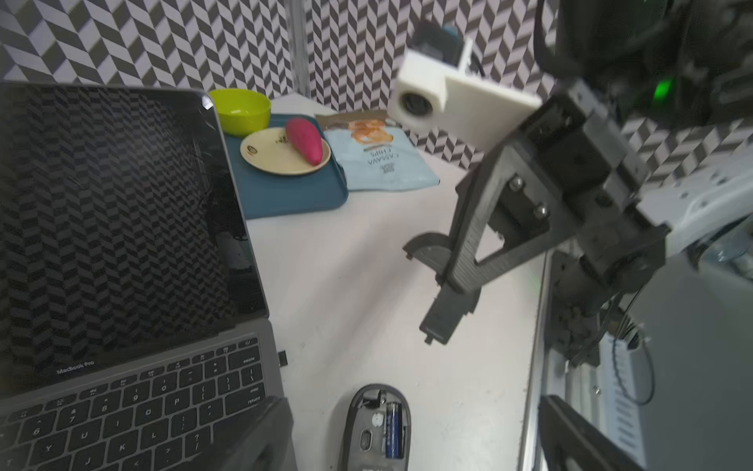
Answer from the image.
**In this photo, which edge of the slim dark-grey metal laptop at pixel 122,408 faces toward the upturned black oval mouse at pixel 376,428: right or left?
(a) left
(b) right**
(b)

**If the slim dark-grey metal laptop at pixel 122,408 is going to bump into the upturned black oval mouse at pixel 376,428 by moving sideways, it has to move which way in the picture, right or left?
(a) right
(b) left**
(a)

